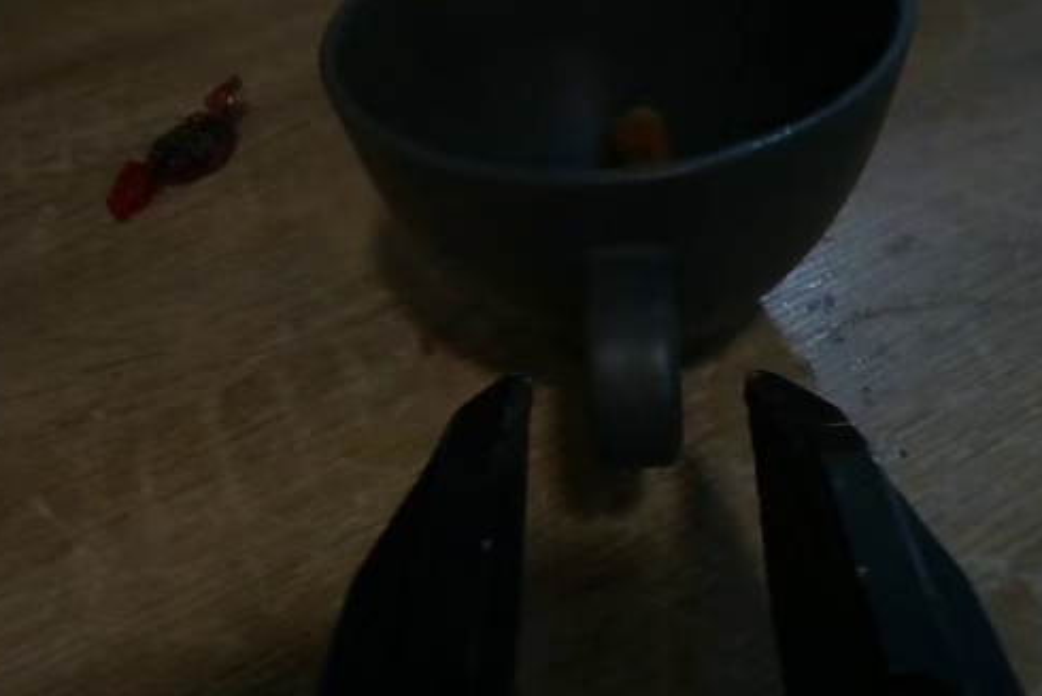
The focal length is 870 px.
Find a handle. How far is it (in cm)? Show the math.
Location: (630, 369)
Edges: (633, 247), (633, 467)
Apparent span = 467 - 247 = 220 px
Physical span ≈ 2.9 cm
Distance from the camera = focal length * physical span / apparent span = 870 * 2.9 / 220 = 11.5 cm
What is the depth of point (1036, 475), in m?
0.146
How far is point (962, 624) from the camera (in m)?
0.069
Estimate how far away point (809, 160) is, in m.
0.116
